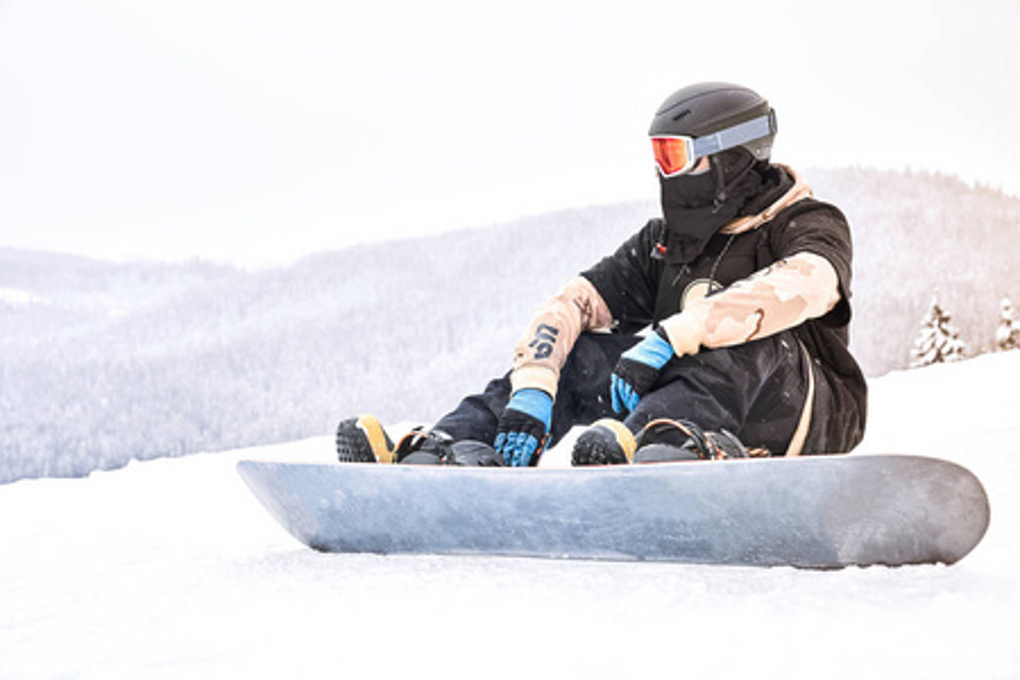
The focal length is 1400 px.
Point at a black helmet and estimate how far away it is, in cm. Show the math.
Location: (715, 114)
Opposite edges: (656, 112), (774, 121)
Span in the image = √((774 - 656)² + (121 - 112)²) = 118 px
Real span ≈ 26.1 cm
Distance = focal length × real span / span in the image = 1400 × 26.1 / 118 = 309.7 cm
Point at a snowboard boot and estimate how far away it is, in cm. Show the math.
Location: (685, 443)
Opposite edges: (638, 440), (746, 449)
Span in the image = √((746 - 638)² + (449 - 440)²) = 108 px
Real span ≈ 20.8 cm
Distance = focal length × real span / span in the image = 1400 × 20.8 / 108 = 269.6 cm
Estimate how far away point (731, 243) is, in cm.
314.3
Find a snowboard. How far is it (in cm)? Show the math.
Location: (640, 511)
Opposite edges: (252, 490), (987, 511)
Span in the image = √((987 - 252)² + (511 - 490)²) = 735 px
Real span ≈ 132.4 cm
Distance = focal length × real span / span in the image = 1400 × 132.4 / 735 = 252.2 cm
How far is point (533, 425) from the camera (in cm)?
303.5
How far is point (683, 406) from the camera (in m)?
2.779
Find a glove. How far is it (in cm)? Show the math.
Location: (638, 370)
Opposite edges: (613, 409), (660, 332)
Span in the image = √((660 - 613)² + (409 - 332)²) = 90 px
Real span ≈ 18.4 cm
Distance = focal length × real span / span in the image = 1400 × 18.4 / 90 = 286.2 cm
